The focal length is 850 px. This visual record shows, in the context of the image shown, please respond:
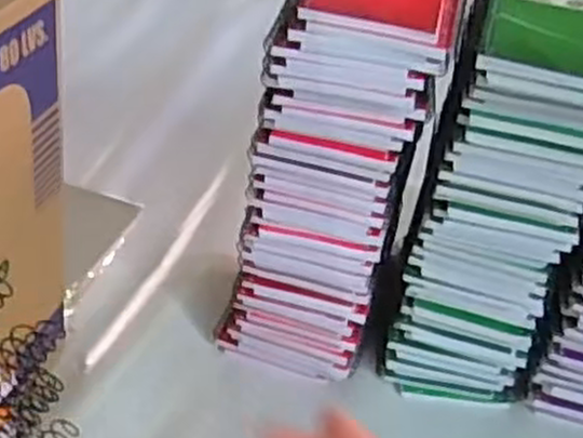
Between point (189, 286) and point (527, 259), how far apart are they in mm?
276

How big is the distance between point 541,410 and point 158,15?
0.76 meters

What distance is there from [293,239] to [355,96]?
0.11m

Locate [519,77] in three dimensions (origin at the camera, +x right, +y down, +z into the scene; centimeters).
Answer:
(12.4, -7.7, 47.4)

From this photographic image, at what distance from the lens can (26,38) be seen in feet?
1.44

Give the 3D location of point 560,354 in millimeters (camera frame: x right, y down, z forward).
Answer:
(188, 95, 605)

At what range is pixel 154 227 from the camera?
734 mm

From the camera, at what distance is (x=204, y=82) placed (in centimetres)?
104.1

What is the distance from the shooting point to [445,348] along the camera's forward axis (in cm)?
61.7

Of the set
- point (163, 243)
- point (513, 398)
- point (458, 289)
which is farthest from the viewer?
point (163, 243)

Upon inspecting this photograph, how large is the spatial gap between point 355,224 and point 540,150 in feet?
0.40

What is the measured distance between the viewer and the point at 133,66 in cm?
105.6

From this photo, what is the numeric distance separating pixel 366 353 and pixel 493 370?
0.307 ft

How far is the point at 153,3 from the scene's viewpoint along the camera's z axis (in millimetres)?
1179

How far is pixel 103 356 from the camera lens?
63.0 centimetres

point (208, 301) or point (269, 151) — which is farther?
point (208, 301)

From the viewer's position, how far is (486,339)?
600 mm

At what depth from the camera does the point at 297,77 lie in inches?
19.91

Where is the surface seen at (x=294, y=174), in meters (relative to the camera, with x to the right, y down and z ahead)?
(0.002, -0.029, 0.554)

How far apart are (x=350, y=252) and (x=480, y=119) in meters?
0.13

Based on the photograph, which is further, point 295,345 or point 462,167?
point 295,345

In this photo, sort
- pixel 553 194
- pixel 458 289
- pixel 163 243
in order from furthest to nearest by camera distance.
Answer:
pixel 163 243
pixel 458 289
pixel 553 194

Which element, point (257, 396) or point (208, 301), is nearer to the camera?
point (257, 396)
